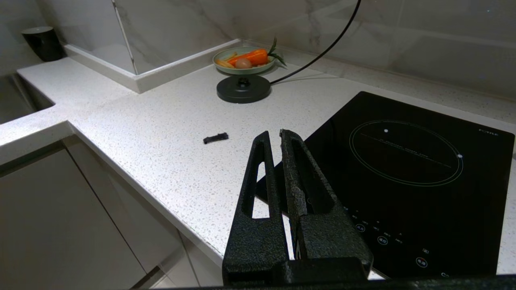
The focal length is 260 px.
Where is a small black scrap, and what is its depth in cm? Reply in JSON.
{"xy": [223, 136], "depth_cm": 52.6}
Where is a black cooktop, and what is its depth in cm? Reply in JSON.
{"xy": [414, 163], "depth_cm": 44.5}
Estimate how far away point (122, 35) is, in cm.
61.8
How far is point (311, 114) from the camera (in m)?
0.585
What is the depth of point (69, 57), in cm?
92.5
